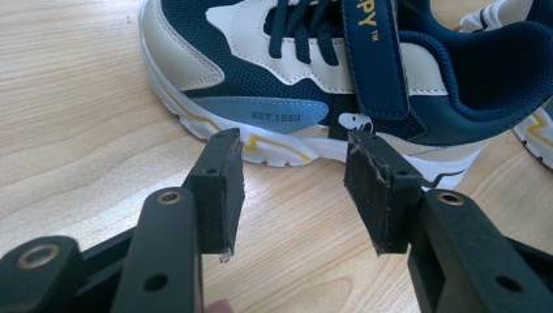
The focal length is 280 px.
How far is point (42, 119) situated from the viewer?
0.143 metres

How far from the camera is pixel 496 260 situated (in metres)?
0.053

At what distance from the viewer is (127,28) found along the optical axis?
184 millimetres

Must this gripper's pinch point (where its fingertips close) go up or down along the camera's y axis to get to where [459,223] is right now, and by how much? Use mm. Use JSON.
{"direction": "down", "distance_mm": 20}

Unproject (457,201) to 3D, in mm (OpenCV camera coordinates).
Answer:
(46, 11, 71)

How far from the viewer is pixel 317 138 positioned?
0.499 ft

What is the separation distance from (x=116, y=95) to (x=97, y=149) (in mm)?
35

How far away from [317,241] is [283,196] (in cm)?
3.2

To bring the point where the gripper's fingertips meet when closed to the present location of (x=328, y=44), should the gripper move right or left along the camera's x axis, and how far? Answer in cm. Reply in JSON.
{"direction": "right", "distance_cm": 1.9}

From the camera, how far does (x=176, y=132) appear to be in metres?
0.163

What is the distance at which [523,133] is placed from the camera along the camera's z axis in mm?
267

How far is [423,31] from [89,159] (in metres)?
0.171

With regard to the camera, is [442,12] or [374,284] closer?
[374,284]

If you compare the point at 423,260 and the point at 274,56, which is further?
the point at 274,56

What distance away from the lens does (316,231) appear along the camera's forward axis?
0.164m

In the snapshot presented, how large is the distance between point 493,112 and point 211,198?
0.124 meters

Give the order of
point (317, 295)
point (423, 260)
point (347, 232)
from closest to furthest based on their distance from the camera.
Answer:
1. point (423, 260)
2. point (317, 295)
3. point (347, 232)

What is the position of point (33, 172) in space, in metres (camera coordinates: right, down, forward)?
(-0.114, 0.008, 0.132)

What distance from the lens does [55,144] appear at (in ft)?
0.460

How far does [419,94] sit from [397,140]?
25 millimetres

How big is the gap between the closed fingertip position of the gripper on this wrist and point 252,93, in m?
0.042

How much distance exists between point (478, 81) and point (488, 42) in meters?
0.017

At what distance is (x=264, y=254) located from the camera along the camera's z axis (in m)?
0.149

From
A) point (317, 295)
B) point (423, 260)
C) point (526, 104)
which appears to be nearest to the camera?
point (423, 260)

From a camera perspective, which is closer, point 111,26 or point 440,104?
point 440,104

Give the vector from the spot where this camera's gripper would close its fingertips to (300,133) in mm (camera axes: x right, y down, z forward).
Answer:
(8, -7, 43)

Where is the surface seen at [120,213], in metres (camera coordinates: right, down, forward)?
(-0.075, 0.027, 0.136)
